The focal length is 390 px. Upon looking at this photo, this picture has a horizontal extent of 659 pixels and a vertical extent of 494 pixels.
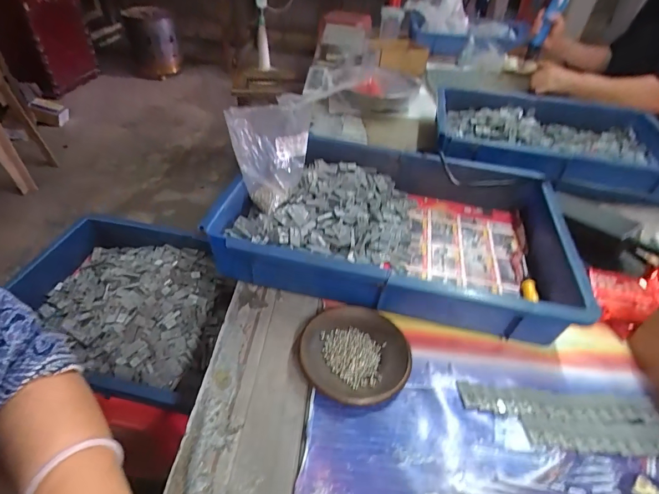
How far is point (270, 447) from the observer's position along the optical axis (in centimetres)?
33.6

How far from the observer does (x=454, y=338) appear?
436mm

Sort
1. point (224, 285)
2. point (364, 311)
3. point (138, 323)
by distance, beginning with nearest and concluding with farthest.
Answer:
point (364, 311)
point (138, 323)
point (224, 285)

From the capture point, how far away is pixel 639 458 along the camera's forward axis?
35.2cm

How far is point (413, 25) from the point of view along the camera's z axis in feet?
4.121

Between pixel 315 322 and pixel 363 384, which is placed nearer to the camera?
pixel 363 384

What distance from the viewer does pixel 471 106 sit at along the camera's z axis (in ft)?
2.773

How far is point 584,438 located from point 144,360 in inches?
20.49

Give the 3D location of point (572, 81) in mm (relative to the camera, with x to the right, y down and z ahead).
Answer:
(583, -398, 925)

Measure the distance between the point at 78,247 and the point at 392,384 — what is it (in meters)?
0.653

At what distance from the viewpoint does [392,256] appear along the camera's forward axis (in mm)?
530

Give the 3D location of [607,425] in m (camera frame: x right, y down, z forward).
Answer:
(0.270, 0.173, 0.375)

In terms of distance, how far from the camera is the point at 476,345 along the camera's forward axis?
16.95 inches

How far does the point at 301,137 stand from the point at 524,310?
0.347 metres

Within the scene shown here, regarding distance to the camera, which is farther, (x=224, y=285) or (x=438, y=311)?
(x=224, y=285)

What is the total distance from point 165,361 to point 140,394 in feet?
0.222

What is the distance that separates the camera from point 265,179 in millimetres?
532

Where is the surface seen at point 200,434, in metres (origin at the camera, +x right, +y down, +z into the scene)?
(-0.114, 0.166, 0.342)

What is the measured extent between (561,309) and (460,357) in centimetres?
11.1

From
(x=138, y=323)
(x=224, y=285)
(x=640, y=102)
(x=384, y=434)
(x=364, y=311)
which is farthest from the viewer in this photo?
(x=640, y=102)

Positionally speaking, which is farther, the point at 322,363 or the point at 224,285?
the point at 224,285

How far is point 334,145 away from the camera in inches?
24.22

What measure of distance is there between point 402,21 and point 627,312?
1204mm
